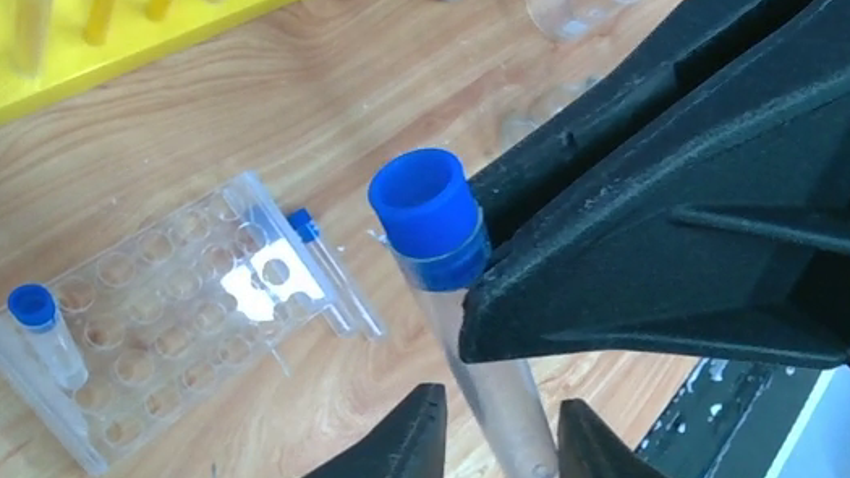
To centre the blue cap at [28, 300] in the shot, which way should the camera pan, right or left?
A: right
B: left
-> B
Pulled directly away from the camera, would the tube at [425, 203] lead the way ahead of the blue cap at [28, 300]?
A: no
B: yes
-> A
On which side of the blue cap at [28, 300], left or right as the camera sees it, should a brace go so it doesn't tip when the gripper pushes it sideways?
A: right
B: left
-> B
